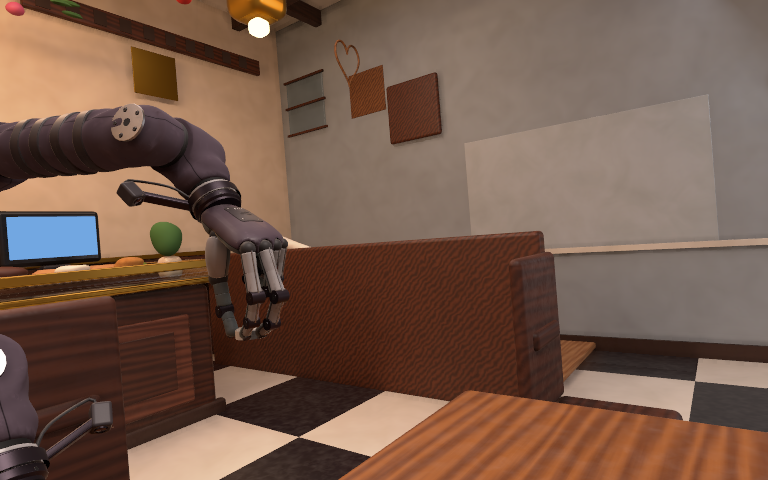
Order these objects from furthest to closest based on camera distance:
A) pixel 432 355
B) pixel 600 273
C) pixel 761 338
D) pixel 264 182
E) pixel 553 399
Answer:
pixel 264 182, pixel 600 273, pixel 761 338, pixel 432 355, pixel 553 399

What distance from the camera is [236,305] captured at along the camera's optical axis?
4743mm

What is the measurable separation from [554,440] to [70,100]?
526.2cm

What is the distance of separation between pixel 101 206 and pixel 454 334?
12.473 ft

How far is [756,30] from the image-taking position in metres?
3.605

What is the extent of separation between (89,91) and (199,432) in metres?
3.651

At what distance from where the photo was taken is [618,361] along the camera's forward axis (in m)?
3.974

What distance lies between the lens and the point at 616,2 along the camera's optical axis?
416.1 centimetres

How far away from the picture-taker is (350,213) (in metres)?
6.099

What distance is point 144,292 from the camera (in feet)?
10.236

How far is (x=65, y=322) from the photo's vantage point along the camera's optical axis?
1273 millimetres

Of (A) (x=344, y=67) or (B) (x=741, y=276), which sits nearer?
(B) (x=741, y=276)

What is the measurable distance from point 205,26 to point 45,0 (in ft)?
5.887

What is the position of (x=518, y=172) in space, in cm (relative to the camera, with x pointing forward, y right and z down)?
(475.4, 137.6, -69.1)

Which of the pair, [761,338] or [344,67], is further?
[344,67]

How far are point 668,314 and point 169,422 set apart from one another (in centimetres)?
407.4

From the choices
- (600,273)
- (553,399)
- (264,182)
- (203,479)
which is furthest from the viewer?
(264,182)

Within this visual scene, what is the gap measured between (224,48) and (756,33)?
560.1 centimetres

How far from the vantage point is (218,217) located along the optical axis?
547 millimetres

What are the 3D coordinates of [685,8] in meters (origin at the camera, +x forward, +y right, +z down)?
(3.865, 2.508, -1.926)

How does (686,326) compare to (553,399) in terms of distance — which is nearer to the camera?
(553,399)

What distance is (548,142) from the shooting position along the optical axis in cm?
456.4

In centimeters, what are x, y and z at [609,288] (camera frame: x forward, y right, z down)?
(430.8, 209.1, 45.0)
